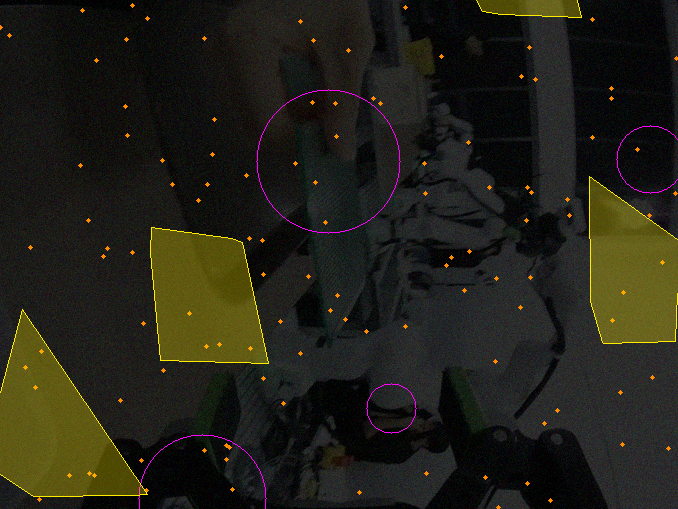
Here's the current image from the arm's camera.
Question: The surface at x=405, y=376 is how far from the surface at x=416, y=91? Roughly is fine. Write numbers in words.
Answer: One hundred twenty-six centimetres.

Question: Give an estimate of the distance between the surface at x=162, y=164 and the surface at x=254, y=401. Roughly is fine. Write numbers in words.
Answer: Sixty-nine centimetres.

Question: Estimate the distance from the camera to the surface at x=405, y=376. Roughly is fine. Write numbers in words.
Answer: Ninety centimetres.

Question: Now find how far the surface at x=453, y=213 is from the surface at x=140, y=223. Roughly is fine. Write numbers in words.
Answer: One hundred ninety-nine centimetres.

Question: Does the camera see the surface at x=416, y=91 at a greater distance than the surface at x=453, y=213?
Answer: No.

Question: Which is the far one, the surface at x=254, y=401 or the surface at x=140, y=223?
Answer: The surface at x=254, y=401.

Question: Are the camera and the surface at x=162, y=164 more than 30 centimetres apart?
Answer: Yes.

